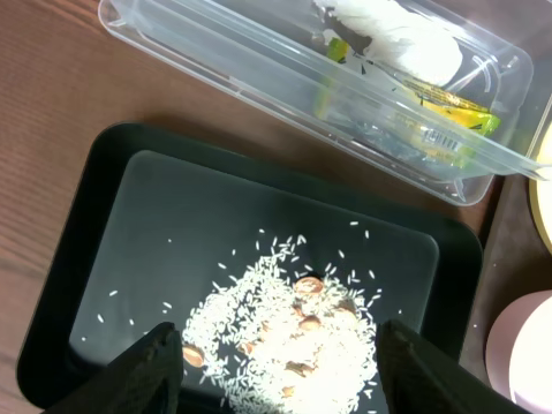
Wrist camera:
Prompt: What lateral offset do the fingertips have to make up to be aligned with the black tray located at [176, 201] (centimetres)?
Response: 7.3 cm to the left

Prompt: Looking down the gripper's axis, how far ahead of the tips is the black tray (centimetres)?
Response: 18.2 cm

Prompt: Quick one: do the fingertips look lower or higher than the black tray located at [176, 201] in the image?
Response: lower

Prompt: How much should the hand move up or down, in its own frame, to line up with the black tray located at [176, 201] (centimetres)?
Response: 4.6 cm down

